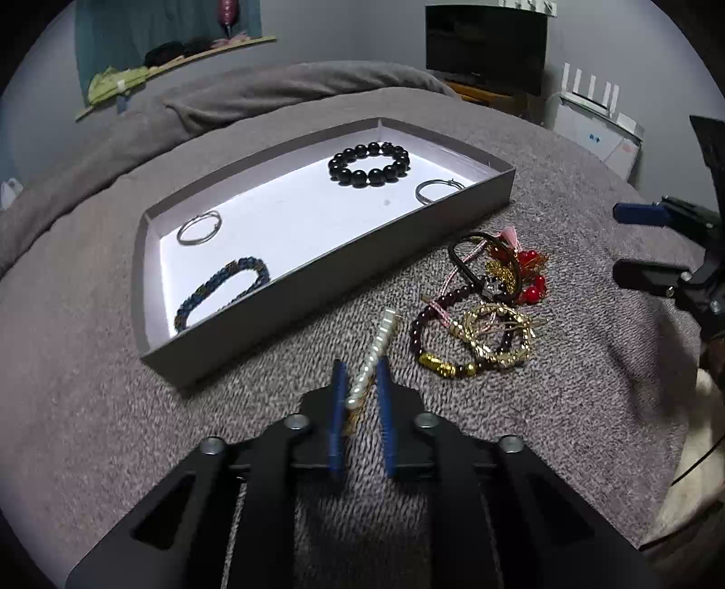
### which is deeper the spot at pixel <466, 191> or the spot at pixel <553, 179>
The spot at pixel <553, 179> is farther.

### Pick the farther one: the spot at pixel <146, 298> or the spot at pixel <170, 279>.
My answer is the spot at pixel <170, 279>.

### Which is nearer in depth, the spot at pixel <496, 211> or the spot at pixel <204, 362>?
The spot at pixel <204, 362> sits closer.

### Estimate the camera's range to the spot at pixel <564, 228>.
The spot at pixel <564, 228> sits about 7.5 in away.

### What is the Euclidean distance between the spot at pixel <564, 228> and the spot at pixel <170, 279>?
I get 13.0 in.

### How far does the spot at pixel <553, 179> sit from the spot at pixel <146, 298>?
Looks like 15.7 in.

